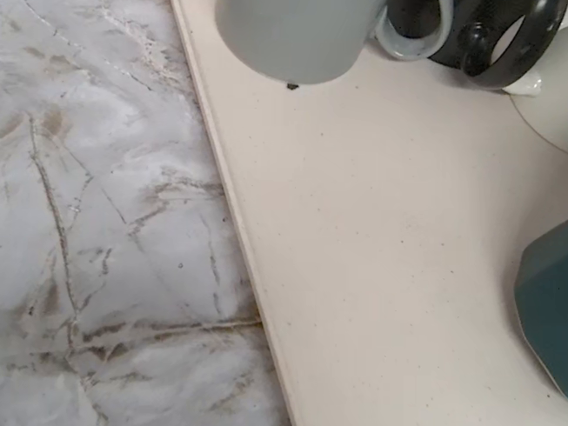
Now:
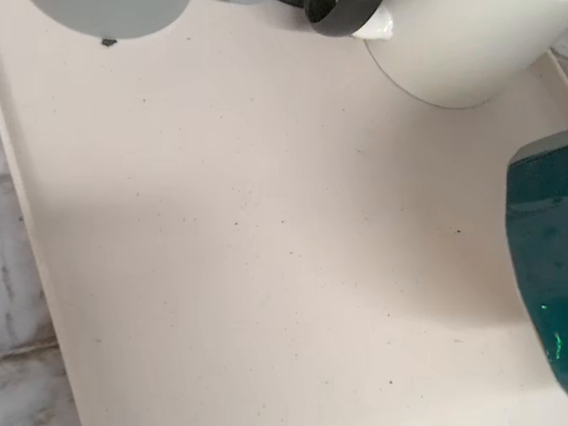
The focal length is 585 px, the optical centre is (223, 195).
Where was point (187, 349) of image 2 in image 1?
[362, 342]
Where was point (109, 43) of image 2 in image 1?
[292, 87]
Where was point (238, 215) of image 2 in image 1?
[403, 235]
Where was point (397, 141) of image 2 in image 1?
[543, 186]
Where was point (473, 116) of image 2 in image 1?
out of view
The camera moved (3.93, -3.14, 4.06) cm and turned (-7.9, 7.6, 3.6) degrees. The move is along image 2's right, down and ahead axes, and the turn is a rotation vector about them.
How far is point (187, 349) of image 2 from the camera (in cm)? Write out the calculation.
Same point in image 1: (362, 342)
Lens distortion: small, but non-square pixels can throw off triangulation
Depth by eye ≈ 20.7 cm
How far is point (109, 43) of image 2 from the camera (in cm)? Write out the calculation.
Same point in image 1: (292, 87)
Lens distortion: small, but non-square pixels can throw off triangulation
Depth by eye ≈ 24.6 cm
